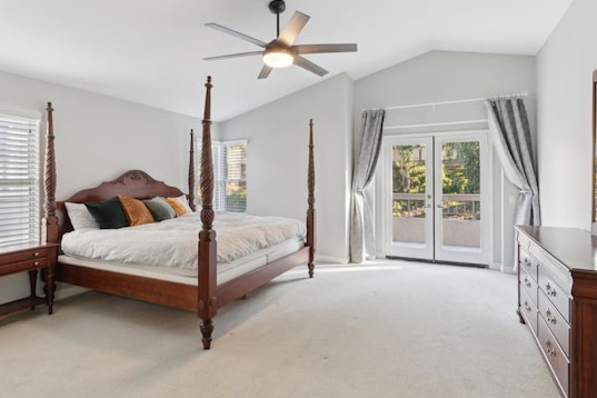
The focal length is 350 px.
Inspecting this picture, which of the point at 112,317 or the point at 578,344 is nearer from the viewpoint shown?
the point at 578,344

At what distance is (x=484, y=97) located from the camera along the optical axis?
4658 millimetres

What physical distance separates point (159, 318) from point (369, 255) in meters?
3.24

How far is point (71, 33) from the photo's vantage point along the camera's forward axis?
3053 millimetres

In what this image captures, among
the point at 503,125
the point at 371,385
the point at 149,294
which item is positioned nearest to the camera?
the point at 371,385

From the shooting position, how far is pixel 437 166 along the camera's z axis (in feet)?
16.6

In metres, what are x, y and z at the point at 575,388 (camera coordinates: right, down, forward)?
(1.44, 0.98, 1.77)

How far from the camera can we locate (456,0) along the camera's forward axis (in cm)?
336

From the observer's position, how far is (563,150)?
11.0 ft

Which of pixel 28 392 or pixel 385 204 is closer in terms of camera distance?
pixel 28 392

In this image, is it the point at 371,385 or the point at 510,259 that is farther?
the point at 510,259

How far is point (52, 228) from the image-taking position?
12.2ft

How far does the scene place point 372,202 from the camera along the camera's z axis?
5.49 m

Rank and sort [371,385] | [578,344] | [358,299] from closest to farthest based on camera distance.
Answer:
[578,344] → [371,385] → [358,299]

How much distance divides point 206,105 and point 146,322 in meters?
2.07

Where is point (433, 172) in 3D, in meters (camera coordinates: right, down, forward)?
(2.03, -0.40, 5.09)

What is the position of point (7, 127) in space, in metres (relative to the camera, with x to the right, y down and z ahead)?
(-2.93, -0.73, 3.58)

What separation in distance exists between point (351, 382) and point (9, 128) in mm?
4011

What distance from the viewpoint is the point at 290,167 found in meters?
5.74

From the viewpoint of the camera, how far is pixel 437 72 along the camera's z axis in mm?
4936

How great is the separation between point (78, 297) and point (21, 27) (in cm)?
276

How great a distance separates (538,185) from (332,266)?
2.94 meters

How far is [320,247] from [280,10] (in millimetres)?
3505
